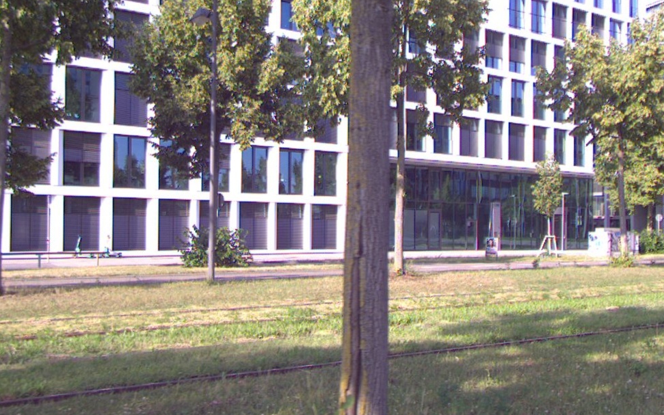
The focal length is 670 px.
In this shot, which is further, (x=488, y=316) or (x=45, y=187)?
(x=45, y=187)

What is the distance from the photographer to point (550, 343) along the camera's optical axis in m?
8.24

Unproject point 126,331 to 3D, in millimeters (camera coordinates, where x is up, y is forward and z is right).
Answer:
(-1486, 8190, -2566)

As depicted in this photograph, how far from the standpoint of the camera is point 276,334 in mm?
8269

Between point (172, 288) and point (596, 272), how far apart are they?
1236cm

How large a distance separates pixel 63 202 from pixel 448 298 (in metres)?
27.9

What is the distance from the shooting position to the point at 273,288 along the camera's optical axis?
13829mm

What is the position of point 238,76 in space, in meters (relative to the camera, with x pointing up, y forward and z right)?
(4.71, 25.07, -3.55)

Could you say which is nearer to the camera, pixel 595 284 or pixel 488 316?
pixel 488 316

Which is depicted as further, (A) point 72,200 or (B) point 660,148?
(B) point 660,148

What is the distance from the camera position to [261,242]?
4253 cm

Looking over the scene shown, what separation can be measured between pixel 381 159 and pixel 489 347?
4.98 metres

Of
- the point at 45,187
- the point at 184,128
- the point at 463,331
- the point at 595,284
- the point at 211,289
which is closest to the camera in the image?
the point at 463,331

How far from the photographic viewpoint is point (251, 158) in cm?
4237

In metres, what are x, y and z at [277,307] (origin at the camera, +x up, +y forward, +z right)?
(-1.54, 10.79, -0.90)

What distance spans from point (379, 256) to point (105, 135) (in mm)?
35851

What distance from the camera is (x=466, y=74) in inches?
756

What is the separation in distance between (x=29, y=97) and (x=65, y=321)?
568 inches

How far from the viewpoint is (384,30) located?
308 cm

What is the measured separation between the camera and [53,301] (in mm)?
11017

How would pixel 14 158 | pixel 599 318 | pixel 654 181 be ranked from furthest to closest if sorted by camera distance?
pixel 654 181
pixel 14 158
pixel 599 318

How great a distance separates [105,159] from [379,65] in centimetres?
3569

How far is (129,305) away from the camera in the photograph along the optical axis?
1089cm
